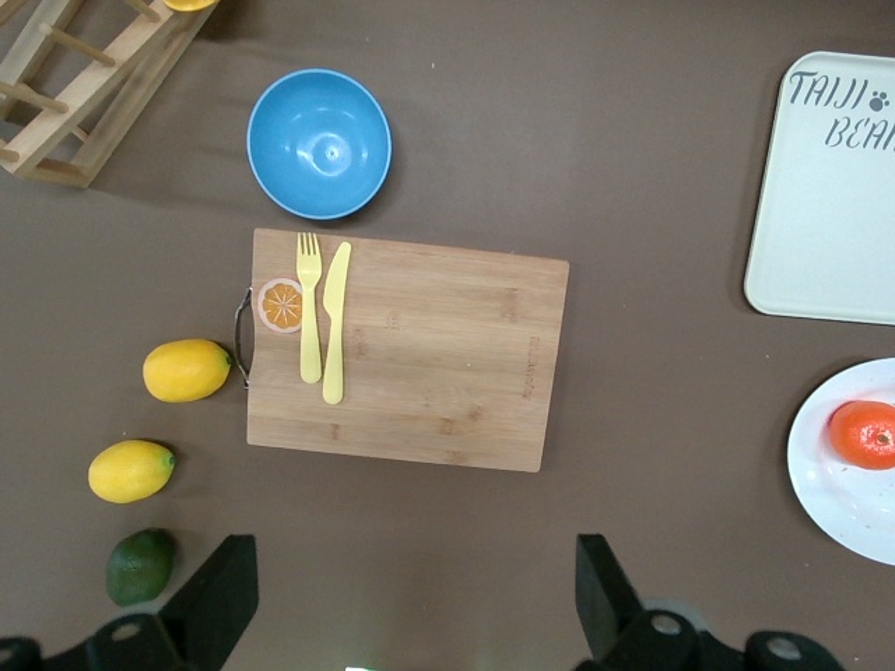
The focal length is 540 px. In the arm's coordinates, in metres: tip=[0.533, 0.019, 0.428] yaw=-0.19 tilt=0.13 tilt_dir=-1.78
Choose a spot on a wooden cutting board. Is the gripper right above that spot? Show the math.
Wooden cutting board: pixel (452, 329)
Where the gripper would land: (443, 312)
Gap right in the image: about 0.009 m
Gap up in the image: about -0.019 m
Image right, in the arm's axes = (cos(yaw), sin(yaw)) = (cos(-0.19), sin(-0.19)) = (0.982, -0.189)
Image up, in the arm's axes = (-sin(yaw), cos(yaw)) = (0.189, 0.982)
Move = gap right * image right + gap up * image up = 0.009 * (0.982, -0.189) + (-0.019) * (0.189, 0.982) = (0.005, -0.020) m
Target = tip + move = (0.533, 0.019) + (0.005, -0.020) = (0.538, -0.001) m
Length of the move = sqrt(0.005^2 + (-0.020)^2) = 0.021 m
Lined up (within 0.02 m)? 0.021 >= 0.02, so no
